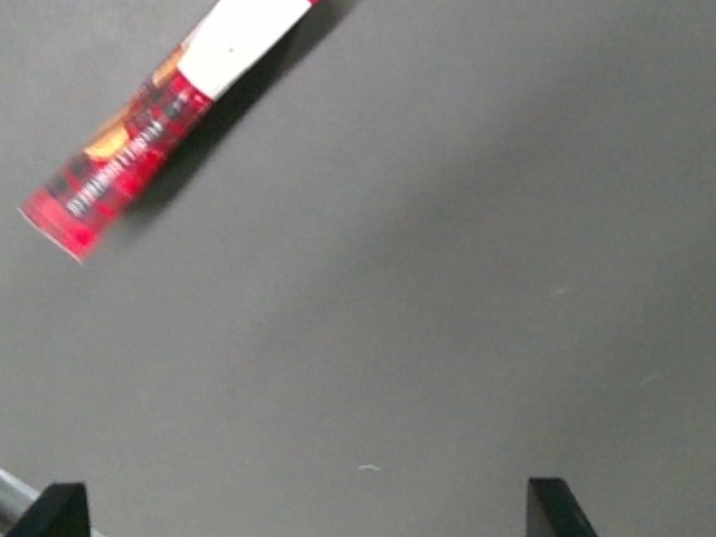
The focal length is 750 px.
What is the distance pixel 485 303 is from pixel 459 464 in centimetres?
13.8

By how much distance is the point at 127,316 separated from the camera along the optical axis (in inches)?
20.81

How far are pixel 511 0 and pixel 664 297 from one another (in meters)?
0.255

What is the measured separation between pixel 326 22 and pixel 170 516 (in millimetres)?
387

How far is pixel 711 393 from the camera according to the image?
1.992 ft

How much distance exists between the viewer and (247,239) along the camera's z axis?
52.3 cm

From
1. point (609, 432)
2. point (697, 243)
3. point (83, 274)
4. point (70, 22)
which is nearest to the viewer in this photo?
point (70, 22)

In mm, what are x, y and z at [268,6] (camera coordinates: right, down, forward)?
(-47, -136, 384)

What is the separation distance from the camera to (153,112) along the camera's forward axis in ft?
1.291

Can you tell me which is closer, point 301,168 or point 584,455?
point 301,168

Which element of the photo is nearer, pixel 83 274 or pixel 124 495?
pixel 83 274

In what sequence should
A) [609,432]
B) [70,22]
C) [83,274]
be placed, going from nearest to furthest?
[70,22], [83,274], [609,432]

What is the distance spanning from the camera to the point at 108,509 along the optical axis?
572 mm

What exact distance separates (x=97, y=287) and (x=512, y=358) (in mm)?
311

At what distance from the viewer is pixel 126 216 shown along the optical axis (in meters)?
0.507

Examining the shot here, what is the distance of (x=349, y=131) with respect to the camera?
20.01 inches

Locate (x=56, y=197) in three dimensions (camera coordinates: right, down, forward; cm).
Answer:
(-16.1, -3.8, 39.6)

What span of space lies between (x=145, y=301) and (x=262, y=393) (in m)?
0.111

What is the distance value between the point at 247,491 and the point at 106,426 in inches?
4.67

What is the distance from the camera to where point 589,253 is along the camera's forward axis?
1.827ft

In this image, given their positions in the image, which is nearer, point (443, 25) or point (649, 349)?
point (443, 25)

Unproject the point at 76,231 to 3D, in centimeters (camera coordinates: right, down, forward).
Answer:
(-15.2, -2.0, 40.1)

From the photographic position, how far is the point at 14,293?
51.4 centimetres
